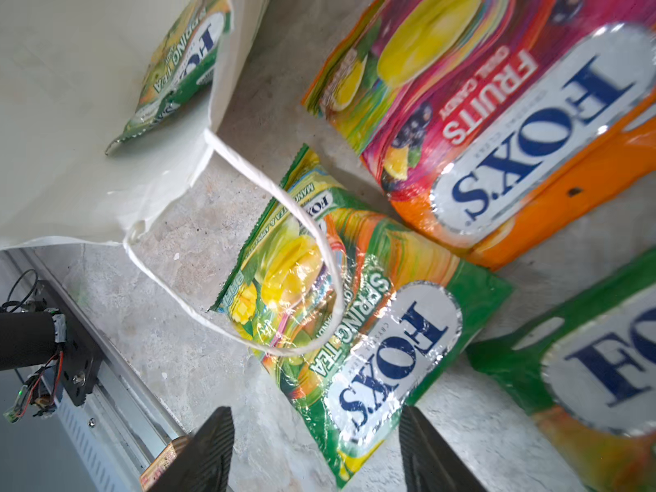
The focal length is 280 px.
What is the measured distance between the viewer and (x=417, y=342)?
0.128 m

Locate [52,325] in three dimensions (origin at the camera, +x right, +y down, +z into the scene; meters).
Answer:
(-0.344, 0.092, 0.321)

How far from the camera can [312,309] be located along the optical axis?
0.479 feet

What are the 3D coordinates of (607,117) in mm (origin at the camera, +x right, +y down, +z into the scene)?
(115, -49, 125)

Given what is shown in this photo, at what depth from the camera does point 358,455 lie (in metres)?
0.136

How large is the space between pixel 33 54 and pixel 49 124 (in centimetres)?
6.0

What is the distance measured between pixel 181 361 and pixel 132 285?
4.41 inches

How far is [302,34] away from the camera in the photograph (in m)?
0.231

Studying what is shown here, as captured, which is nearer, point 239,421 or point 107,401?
point 239,421

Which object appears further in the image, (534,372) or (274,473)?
(274,473)

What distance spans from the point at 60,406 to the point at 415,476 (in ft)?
1.541

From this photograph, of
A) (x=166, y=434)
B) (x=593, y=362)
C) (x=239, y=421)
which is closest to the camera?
(x=593, y=362)

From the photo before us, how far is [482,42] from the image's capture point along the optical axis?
13.8 cm

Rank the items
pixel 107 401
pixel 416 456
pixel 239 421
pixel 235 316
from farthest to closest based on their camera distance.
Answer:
pixel 107 401, pixel 239 421, pixel 235 316, pixel 416 456

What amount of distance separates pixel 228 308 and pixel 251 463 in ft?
0.388

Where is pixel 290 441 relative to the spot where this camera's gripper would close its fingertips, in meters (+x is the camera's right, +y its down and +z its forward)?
(-0.021, 0.076, 0.099)

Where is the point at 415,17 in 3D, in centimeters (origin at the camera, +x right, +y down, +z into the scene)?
(4.4, -10.9, 15.2)

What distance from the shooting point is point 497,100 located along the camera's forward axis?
13.6cm

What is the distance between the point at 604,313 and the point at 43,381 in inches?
21.17

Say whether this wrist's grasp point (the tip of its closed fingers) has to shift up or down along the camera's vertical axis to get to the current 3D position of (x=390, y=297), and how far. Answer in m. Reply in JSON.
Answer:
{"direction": "up", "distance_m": 0.033}

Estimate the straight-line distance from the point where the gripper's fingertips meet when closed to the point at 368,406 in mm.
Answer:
53

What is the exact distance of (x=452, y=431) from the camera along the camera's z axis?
149mm

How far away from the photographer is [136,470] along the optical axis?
25.0cm

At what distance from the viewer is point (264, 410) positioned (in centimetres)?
20.3

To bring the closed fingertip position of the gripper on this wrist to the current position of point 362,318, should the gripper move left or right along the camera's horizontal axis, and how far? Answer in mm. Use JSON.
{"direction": "right", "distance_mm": 23}

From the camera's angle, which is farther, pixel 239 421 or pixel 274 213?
pixel 239 421
